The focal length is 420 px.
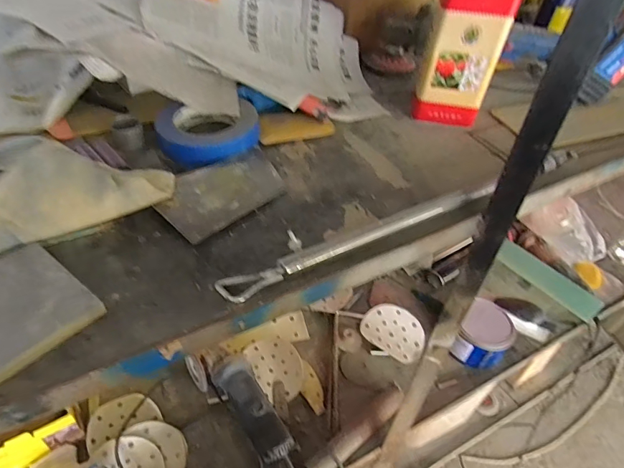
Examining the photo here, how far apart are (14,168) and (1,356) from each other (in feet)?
0.56

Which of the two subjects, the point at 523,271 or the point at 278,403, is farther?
the point at 523,271

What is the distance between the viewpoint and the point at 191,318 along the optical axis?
315mm

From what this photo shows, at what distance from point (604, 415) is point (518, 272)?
36.29 inches

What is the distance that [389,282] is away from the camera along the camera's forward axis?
42.53 inches

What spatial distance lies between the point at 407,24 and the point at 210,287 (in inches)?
21.19

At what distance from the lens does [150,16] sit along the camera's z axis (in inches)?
19.12

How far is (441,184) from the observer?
0.48m

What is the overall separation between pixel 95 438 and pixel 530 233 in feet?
3.81

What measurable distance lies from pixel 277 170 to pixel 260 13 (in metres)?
0.28

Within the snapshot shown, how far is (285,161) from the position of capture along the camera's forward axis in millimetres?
481

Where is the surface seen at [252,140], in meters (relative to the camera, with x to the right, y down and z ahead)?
(-0.070, -0.107, 0.481)

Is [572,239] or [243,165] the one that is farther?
[572,239]

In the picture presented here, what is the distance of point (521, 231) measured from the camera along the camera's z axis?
119.6 centimetres

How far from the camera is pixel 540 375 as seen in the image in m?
1.49

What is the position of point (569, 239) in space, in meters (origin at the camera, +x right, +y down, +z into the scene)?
(0.666, 0.015, 1.137)

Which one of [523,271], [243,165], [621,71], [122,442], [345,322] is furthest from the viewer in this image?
[523,271]

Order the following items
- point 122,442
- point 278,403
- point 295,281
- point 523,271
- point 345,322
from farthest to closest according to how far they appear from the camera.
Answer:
point 523,271
point 345,322
point 278,403
point 122,442
point 295,281

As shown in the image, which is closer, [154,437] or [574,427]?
[154,437]

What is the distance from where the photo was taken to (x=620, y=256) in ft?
4.02

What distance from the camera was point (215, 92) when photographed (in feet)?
1.65

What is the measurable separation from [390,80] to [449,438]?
3.630 ft

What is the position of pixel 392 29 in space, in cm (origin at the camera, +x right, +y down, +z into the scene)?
(12.4, -31.9, 67.6)
